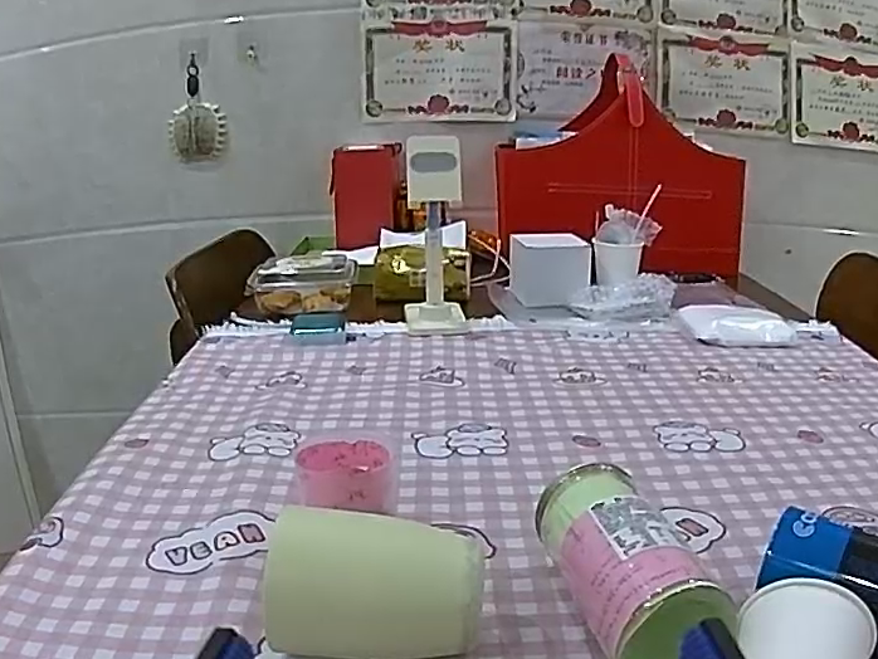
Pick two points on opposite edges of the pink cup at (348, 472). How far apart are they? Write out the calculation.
True size ≈ 6.4 cm
Endpoints: (294, 468), (398, 477)
Size in pixels = √((398 - 294)² + (477 - 468)²) = 104 px
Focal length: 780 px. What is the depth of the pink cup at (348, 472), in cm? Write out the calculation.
Depth = focal length × true size / size in pixels = 780 × 6.4 / 104 = 48.0 cm
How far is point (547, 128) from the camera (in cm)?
135.0
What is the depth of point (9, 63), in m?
1.234
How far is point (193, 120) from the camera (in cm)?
131.7
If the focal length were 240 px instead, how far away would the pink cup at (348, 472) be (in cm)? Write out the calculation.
Depth = focal length × true size / size in pixels = 240 × 6.4 / 104 = 14.8 cm
